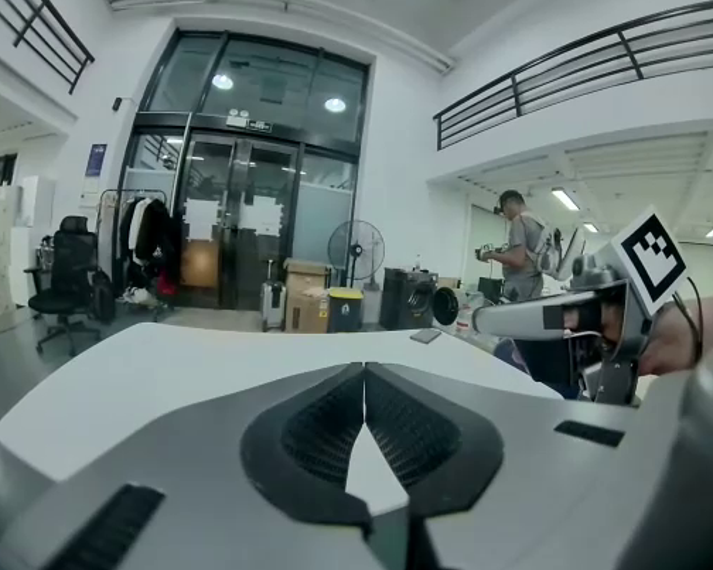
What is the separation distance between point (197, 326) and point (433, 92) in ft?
17.644

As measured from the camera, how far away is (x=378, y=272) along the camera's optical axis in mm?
3174

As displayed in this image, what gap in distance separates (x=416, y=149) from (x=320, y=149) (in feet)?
5.288

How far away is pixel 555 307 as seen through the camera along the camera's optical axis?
131 millimetres

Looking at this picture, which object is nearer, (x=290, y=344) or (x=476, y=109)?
(x=290, y=344)

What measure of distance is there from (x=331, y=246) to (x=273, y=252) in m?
0.877

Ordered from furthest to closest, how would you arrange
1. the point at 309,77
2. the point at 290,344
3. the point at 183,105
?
the point at 309,77 > the point at 183,105 > the point at 290,344

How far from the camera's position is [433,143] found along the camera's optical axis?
3162 millimetres

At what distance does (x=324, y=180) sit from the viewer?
300.4 centimetres

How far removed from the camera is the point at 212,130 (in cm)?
220.7

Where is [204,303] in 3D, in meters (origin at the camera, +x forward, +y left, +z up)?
(2.685, 2.145, -0.307)

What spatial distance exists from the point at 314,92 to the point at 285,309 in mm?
3436

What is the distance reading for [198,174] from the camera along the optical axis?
90.58 inches

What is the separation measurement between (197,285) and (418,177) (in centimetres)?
376.5

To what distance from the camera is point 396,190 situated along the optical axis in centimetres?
309.9

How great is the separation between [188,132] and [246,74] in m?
1.363

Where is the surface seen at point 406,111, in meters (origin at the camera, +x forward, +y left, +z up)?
(2.884, -0.863, 2.951)

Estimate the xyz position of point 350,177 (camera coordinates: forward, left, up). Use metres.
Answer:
(3.137, 0.107, 1.713)

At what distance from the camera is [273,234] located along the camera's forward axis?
2874 millimetres

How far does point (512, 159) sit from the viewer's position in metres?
2.004

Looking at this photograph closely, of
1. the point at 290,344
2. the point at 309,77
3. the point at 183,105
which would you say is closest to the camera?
the point at 290,344

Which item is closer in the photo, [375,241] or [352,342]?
[352,342]

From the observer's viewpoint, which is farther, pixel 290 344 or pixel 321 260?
pixel 321 260
